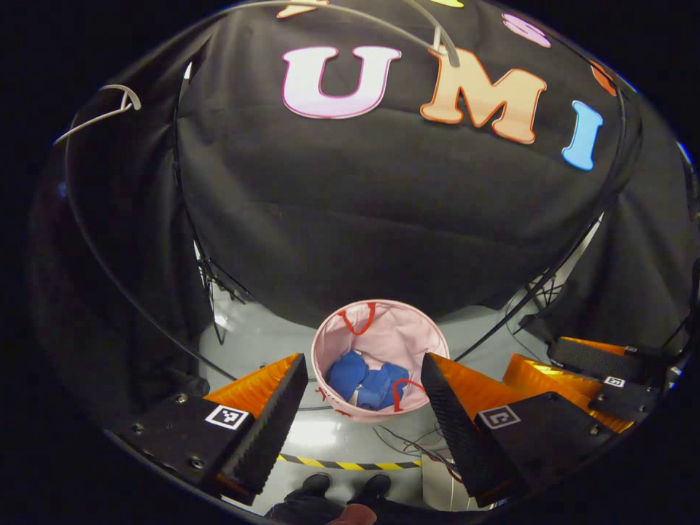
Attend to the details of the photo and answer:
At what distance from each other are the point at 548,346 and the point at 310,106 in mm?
1653

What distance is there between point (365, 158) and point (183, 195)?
2.040 ft

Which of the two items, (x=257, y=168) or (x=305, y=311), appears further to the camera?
(x=305, y=311)

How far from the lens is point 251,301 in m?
1.078

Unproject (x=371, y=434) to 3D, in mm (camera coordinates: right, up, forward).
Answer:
(66, -734, 649)

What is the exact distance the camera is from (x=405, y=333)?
0.702 meters

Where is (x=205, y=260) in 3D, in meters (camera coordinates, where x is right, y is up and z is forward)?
(-0.584, 0.012, 0.809)

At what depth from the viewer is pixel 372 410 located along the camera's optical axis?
0.643m

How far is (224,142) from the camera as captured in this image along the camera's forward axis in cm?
52.3

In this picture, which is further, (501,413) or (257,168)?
(257,168)

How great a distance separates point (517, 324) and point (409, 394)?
2.770 ft

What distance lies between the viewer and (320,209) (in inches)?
25.56

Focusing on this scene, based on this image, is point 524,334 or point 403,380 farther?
point 524,334

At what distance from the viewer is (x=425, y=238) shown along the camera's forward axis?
0.670m

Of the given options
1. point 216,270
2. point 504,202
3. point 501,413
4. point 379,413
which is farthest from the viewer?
point 216,270

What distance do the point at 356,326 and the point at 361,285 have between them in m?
0.200

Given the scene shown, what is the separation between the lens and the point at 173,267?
66.7 cm

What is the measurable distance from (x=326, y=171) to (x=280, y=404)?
59.8 centimetres

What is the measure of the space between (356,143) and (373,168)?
8.9 cm

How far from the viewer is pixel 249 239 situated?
742 millimetres

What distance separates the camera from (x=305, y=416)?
70.0 cm

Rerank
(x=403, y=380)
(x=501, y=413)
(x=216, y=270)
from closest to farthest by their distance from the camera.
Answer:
(x=501, y=413), (x=403, y=380), (x=216, y=270)

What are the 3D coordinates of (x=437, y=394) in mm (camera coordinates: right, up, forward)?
(49, -85, 106)
